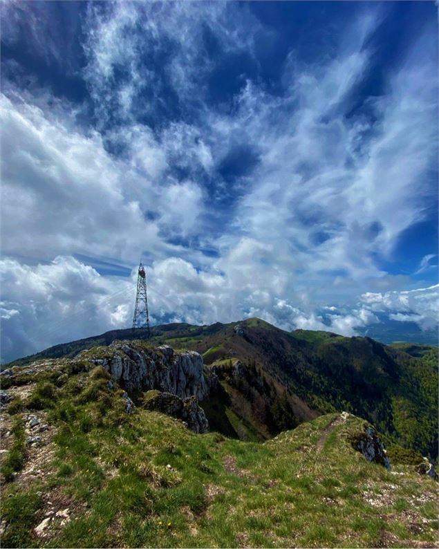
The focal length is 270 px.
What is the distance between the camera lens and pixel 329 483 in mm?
14703

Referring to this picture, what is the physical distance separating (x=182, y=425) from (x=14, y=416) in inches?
573

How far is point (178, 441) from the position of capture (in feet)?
65.3

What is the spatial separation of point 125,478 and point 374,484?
46.0 feet

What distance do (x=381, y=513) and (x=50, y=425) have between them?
19.8 meters

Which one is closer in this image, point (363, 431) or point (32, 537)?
point (32, 537)

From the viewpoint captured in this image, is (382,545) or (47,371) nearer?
(382,545)

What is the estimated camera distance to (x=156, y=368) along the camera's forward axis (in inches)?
2815

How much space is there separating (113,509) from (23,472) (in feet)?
18.9

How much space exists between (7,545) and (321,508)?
1249 cm

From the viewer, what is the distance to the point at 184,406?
44.8 metres

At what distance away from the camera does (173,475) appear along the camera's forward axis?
14.7 meters

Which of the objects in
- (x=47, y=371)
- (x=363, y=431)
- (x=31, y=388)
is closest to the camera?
(x=31, y=388)

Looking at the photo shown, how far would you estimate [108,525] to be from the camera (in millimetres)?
10375

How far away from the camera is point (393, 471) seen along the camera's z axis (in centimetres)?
2322

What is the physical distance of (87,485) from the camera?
12531mm

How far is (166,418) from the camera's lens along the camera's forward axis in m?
27.6

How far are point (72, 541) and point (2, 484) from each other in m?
5.34

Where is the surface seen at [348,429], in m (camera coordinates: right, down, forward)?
(15.96, 19.26, 33.31)

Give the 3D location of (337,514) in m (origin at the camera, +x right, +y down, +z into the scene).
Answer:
(5.21, 10.56, 11.84)

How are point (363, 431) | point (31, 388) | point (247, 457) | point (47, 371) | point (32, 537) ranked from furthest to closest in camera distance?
point (363, 431) > point (47, 371) > point (31, 388) > point (247, 457) > point (32, 537)

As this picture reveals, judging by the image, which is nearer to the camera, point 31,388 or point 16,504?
point 16,504

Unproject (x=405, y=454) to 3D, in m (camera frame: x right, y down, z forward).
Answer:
(37.83, 36.63, 54.59)
